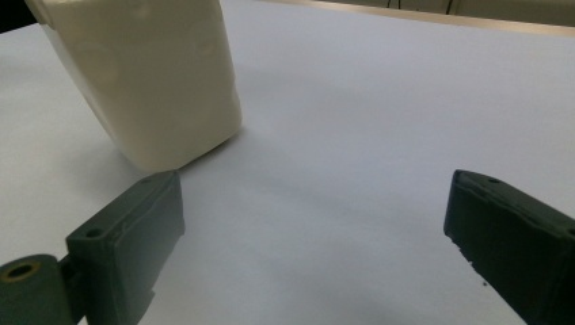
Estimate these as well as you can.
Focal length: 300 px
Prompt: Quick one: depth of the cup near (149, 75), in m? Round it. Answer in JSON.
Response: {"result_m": 0.15}

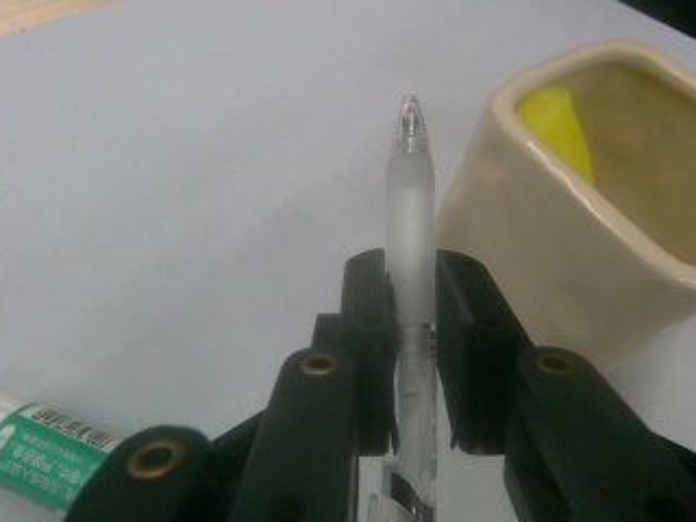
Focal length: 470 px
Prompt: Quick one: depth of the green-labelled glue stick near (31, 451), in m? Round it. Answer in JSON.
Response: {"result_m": 0.14}

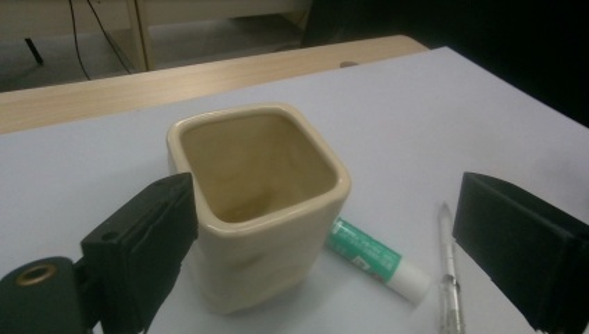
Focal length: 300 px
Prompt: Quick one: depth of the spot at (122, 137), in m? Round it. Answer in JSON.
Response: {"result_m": 0.29}

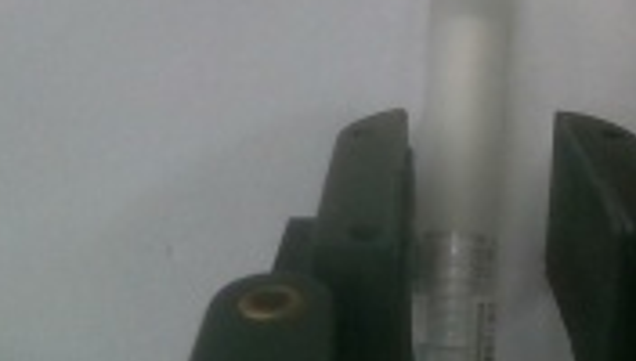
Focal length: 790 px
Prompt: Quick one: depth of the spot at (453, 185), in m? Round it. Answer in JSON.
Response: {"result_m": 0.11}

